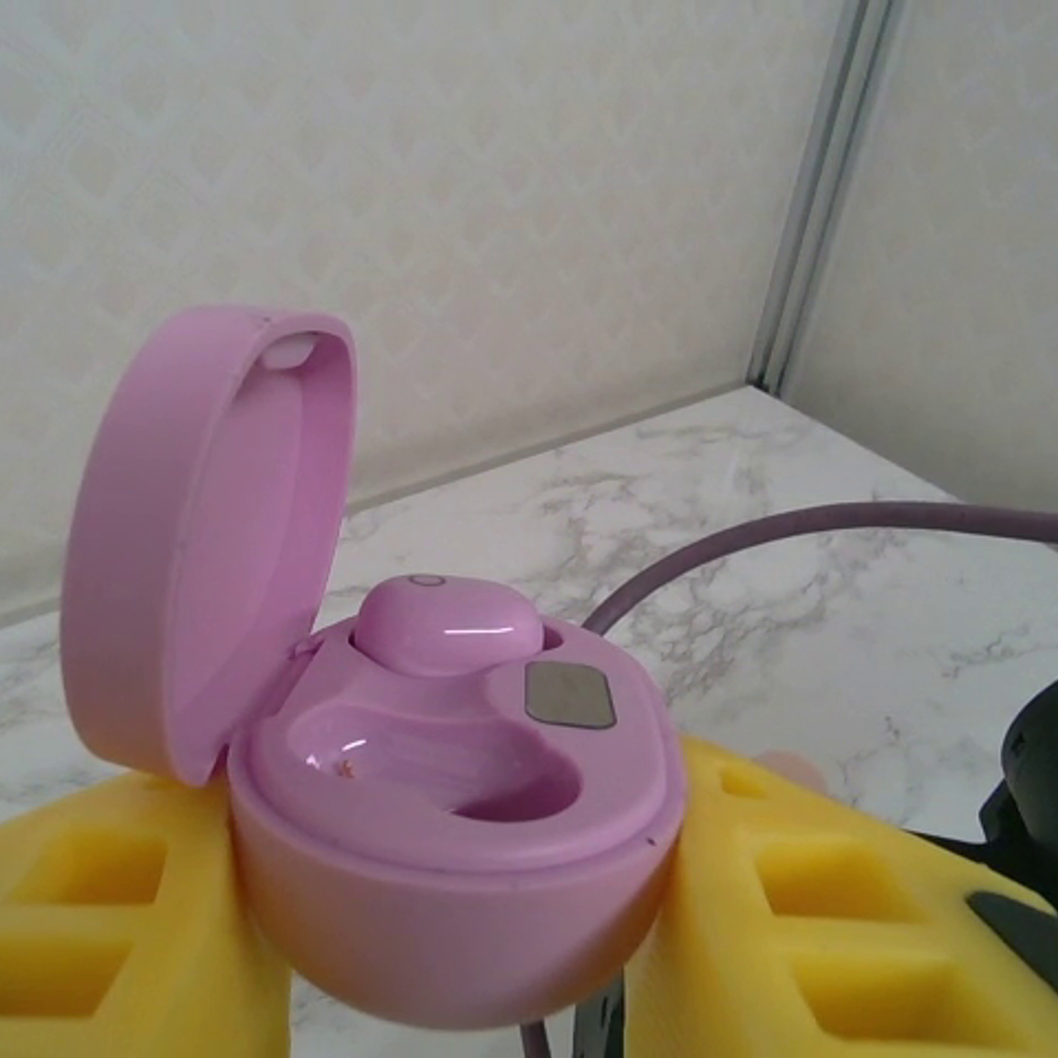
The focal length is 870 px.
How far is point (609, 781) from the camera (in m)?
0.075
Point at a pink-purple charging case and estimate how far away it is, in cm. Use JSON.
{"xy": [457, 854], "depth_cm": 6.7}
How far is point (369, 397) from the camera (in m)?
0.656
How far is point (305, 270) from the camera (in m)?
0.566
